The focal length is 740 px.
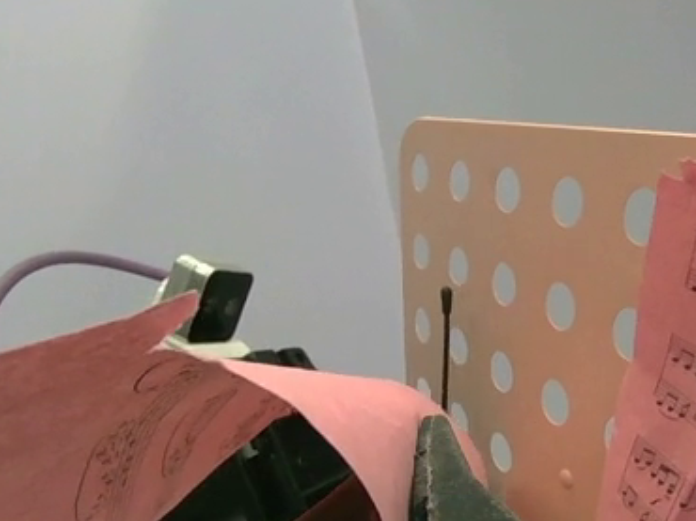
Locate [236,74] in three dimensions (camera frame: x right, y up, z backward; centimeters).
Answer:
(-11.8, 19.9, -84.4)

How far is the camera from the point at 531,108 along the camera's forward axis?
0.657 metres

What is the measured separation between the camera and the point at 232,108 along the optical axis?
85.0cm

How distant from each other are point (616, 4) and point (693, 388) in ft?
1.327

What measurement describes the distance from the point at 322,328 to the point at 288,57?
340 mm

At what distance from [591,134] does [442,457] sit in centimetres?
18.5

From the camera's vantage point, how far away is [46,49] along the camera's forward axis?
0.765 m

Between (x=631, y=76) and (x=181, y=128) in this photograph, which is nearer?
(x=631, y=76)

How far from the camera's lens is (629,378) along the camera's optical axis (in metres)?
0.246

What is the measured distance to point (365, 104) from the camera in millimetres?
920

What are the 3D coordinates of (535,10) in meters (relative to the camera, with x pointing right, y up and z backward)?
(0.156, 0.207, -0.617)

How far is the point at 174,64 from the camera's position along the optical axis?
32.09 inches

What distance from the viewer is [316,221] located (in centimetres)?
93.1

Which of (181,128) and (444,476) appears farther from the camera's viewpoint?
(181,128)

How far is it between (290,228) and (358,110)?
16.4 centimetres

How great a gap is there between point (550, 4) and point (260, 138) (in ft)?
1.255

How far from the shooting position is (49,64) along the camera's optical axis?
76.9cm

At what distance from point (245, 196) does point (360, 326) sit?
250mm

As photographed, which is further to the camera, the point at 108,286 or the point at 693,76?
the point at 108,286

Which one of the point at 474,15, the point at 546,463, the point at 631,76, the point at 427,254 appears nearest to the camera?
the point at 546,463

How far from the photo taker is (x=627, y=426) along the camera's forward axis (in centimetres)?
24.7

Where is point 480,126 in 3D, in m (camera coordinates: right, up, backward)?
(0.059, 0.059, -0.327)

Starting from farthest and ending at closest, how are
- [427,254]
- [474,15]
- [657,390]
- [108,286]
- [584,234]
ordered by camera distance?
[108,286], [474,15], [427,254], [584,234], [657,390]
